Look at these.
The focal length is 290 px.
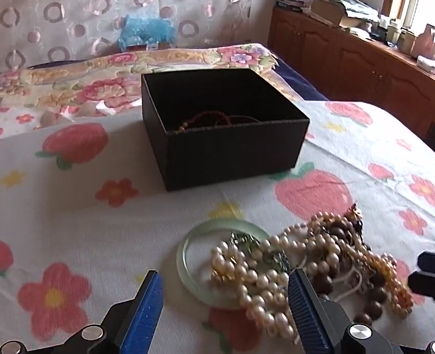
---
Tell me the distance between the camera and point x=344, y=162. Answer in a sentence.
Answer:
It's 29.9 centimetres away.
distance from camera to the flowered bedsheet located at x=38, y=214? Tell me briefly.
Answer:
About 20.4 centimetres from the camera.
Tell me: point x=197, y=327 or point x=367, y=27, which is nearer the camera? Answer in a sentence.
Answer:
Point x=197, y=327 is nearer.
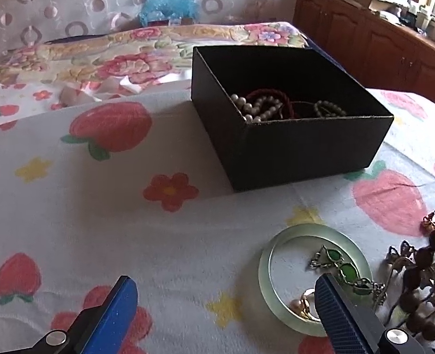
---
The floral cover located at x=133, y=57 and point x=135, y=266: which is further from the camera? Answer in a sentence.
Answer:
I think the floral cover located at x=133, y=57.
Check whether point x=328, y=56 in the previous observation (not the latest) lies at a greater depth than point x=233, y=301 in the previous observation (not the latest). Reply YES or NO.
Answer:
YES.
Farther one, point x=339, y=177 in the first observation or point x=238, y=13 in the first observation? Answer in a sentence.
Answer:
I think point x=238, y=13 in the first observation.
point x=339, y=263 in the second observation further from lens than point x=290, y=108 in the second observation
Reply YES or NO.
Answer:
NO.
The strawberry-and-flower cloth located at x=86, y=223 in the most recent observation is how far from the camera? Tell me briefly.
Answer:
17.0 centimetres, roughly.
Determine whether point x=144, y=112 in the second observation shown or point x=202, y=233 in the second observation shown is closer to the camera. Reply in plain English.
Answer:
Point x=202, y=233 in the second observation shown, by the look of it.
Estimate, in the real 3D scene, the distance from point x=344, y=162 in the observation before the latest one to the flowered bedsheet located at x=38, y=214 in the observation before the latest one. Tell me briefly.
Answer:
Roughly 30.6 centimetres.
